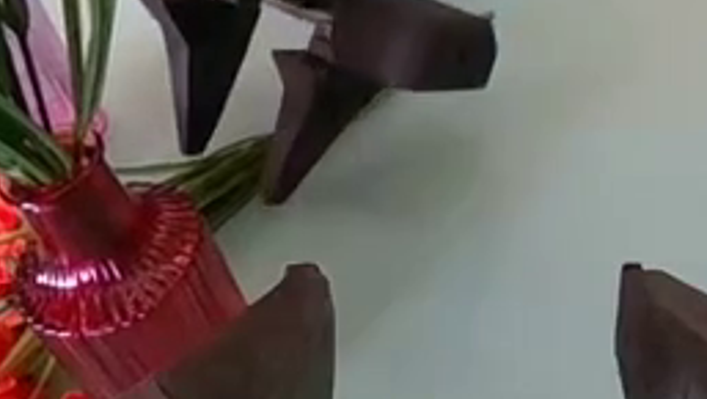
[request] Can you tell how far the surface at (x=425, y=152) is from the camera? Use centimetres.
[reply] It's roughly 38.7 cm from the lens.
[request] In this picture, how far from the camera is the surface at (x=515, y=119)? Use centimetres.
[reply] It's roughly 38.9 cm from the lens.
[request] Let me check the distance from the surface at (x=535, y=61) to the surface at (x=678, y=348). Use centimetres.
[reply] Best guess: 33.9 cm.
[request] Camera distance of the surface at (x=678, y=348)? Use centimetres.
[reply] The camera is 8.6 cm from the surface at (x=678, y=348).
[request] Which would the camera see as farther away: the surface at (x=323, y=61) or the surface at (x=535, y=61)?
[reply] The more distant is the surface at (x=535, y=61).
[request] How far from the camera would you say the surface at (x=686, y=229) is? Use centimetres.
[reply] Approximately 33.0 cm.
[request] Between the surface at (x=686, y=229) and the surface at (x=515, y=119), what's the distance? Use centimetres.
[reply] ~9.2 cm
